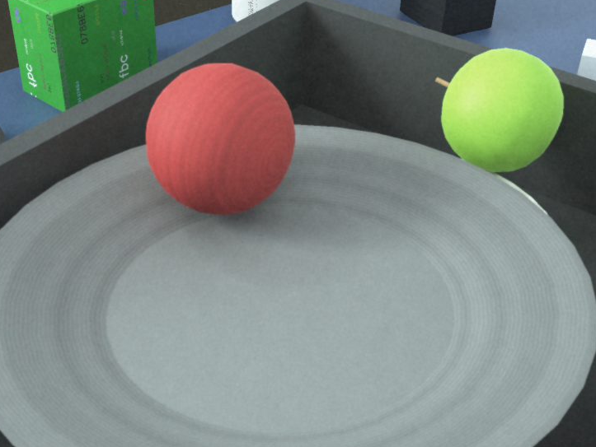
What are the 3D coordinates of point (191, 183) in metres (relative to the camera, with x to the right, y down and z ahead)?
(-0.045, -0.017, 0.371)

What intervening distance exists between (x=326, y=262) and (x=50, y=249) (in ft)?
0.38

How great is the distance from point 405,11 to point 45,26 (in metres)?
0.30

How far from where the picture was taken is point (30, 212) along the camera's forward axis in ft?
1.26

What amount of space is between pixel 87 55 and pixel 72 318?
267mm

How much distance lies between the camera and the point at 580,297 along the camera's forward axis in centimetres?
33.6

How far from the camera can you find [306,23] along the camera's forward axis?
0.55 meters

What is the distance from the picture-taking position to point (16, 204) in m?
0.40

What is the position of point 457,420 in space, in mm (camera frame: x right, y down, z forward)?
(54, 66, 295)

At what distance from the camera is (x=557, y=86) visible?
43.2cm

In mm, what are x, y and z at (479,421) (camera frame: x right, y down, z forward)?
(60, 66, 291)

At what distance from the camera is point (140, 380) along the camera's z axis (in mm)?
322

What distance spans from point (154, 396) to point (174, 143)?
4.24 inches

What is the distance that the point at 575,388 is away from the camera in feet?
0.97

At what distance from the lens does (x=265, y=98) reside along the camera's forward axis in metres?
0.37

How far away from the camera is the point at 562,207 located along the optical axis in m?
0.50

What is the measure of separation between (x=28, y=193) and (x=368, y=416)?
0.649 ft
